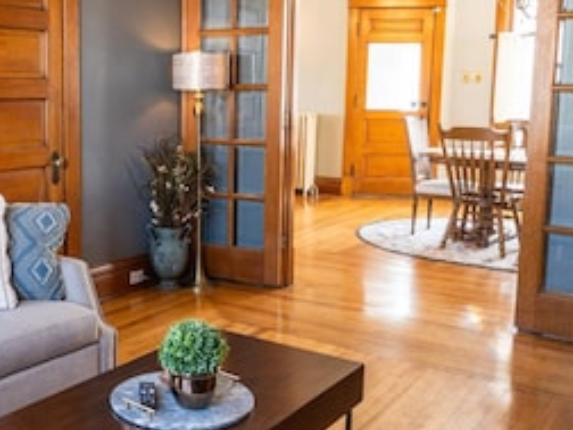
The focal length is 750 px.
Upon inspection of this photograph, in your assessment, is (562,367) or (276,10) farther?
(276,10)

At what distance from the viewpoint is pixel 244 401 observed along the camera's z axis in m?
2.09

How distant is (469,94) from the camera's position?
9119 millimetres

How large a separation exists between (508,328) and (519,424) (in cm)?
127

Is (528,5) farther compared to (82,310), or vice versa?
(528,5)

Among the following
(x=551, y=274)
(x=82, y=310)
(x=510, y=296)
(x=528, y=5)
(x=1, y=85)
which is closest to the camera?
(x=82, y=310)

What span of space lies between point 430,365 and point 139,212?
2.05 metres

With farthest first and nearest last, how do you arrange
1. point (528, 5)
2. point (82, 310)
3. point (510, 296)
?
point (528, 5) → point (510, 296) → point (82, 310)

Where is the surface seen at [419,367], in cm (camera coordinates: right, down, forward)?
(60, 72, 383)

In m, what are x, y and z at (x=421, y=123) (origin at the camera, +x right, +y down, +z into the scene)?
(1.20, -0.85, 7.23)

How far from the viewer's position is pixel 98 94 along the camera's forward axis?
4412 millimetres

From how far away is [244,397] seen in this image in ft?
6.95

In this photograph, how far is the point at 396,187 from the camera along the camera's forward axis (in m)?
9.15

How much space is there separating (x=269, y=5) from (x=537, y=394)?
274 centimetres

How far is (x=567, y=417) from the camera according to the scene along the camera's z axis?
339 centimetres

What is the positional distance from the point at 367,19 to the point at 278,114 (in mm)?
4490

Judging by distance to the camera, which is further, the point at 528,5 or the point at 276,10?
the point at 528,5

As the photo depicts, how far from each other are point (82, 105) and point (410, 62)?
5.60 meters

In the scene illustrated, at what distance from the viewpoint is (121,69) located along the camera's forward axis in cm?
457

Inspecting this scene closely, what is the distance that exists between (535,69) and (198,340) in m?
2.96

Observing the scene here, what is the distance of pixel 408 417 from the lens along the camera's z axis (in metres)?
3.25

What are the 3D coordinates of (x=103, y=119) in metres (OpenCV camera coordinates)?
(-1.13, -0.59, 4.47)

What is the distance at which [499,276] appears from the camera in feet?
18.6
